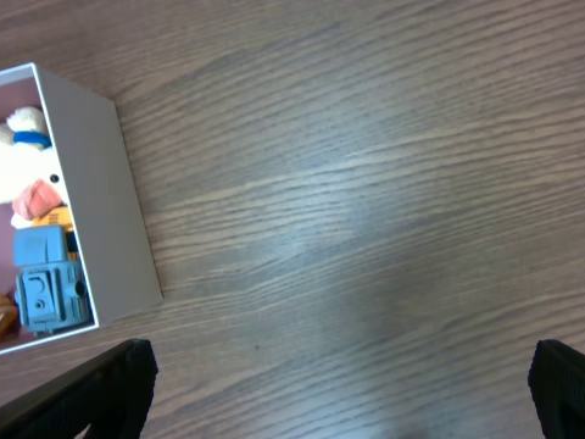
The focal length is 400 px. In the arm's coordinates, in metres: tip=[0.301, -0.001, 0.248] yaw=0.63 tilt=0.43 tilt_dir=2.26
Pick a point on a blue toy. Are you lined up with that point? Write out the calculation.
Blue toy: at (51, 296)
Going straight down, the gripper lands at: (344, 257)
Error right in the picture: about -0.218 m
Error up in the picture: about -0.026 m
Picture right, in the arm's axes = (cos(yaw), sin(yaw)) = (cos(0.63), sin(0.63)) = (0.808, 0.589)
Picture up, in the arm's axes = (-sin(yaw), cos(yaw)) = (-0.589, 0.808)
Move = error right * picture right + error up * picture up = -0.218 * (0.808, 0.589) + (-0.026) * (-0.589, 0.808) = (-0.161, -0.149) m
New position = tip + move = (0.301, -0.001) + (-0.161, -0.149) = (0.140, -0.150) m
Length of the move = sqrt((-0.161)^2 + (-0.149)^2) = 0.219 m
Lined up (within 0.02 m)? 0.219 >= 0.02, so no
